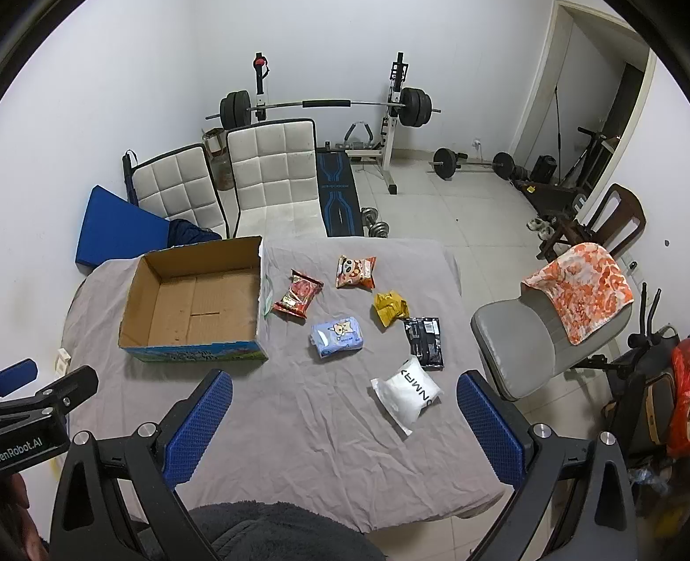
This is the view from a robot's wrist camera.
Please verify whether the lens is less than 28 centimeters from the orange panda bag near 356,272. No
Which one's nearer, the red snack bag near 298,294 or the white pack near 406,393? white pack
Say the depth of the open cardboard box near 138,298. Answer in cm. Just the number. 51.7
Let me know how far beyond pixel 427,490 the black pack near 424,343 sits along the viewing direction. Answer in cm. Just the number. 17.7
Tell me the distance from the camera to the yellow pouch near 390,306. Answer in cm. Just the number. 58.1
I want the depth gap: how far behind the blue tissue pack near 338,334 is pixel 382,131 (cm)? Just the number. 146.2
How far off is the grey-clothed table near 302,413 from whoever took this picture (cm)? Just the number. 47.3
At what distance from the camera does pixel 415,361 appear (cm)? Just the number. 50.6
